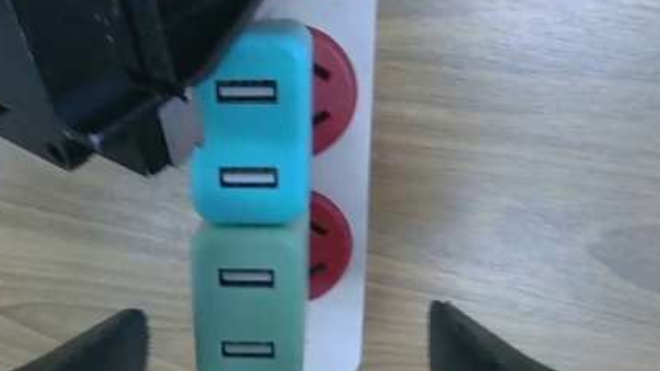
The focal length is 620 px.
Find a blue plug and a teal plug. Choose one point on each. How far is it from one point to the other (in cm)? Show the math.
Blue plug: pixel (253, 157), depth ≈ 13.6 cm
Teal plug: pixel (250, 269), depth ≈ 14.4 cm
Gap across the image ≈ 2.5 cm
Depth gap = 14.4 − 13.6 = 0.8 cm
Total distance = √(gap across the image² + depth gap²) = √(2.5² + 0.8²) = 2.6 cm
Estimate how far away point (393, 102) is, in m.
0.201
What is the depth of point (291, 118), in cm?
13.3
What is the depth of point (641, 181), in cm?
20.1
